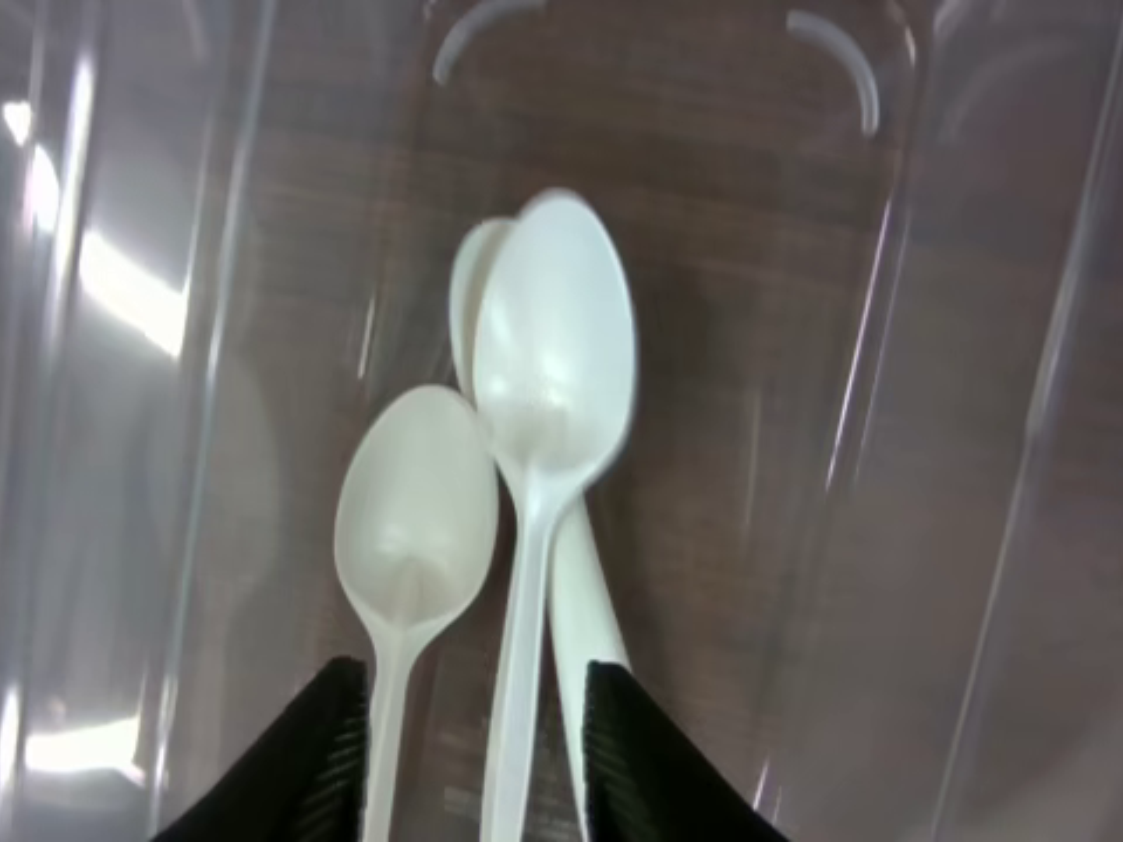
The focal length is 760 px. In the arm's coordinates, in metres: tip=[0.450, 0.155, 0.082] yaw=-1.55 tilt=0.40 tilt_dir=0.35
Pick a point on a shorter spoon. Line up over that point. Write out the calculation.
Shorter spoon: at (415, 515)
Going straight down, the gripper lands at: (522, 558)
Offset right in the image: about -0.025 m
Offset up in the image: about 0.009 m
Image right, in the arm's axes = (cos(yaw), sin(yaw)) = (cos(-1.55), sin(-1.55)) = (0.021, -1.000)
Image up, in the arm's axes = (-sin(yaw), cos(yaw)) = (1.000, 0.021)
Move = offset right * image right + offset up * image up = -0.025 * (0.021, -1.000) + 0.009 * (1.000, 0.021) = (0.008, 0.025) m
Goal = tip + move = (0.450, 0.155) + (0.008, 0.025) = (0.458, 0.180) m
Length of the move = sqrt(0.008^2 + 0.025^2) = 0.026 m
Already lined up (within 0.02 m)? 0.026 >= 0.02, so no
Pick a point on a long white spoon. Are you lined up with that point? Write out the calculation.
Long white spoon: at (550, 373)
Going straight down, the gripper lands at: (522, 558)
Offset right in the image: about 0.007 m
Offset up in the image: about 0.041 m
Image right, in the arm's axes = (cos(yaw), sin(yaw)) = (cos(-1.55), sin(-1.55)) = (0.021, -1.000)
Image up, in the arm's axes = (-sin(yaw), cos(yaw)) = (1.000, 0.021)
Move = offset right * image right + offset up * image up = 0.007 * (0.021, -1.000) + 0.041 * (1.000, 0.021) = (0.041, -0.006) m
Goal = tip + move = (0.450, 0.155) + (0.041, -0.006) = (0.491, 0.149) m
Length of the move = sqrt(0.041^2 + (-0.006)^2) = 0.041 m
Lined up (within 0.02 m)? 0.041 >= 0.02, so no
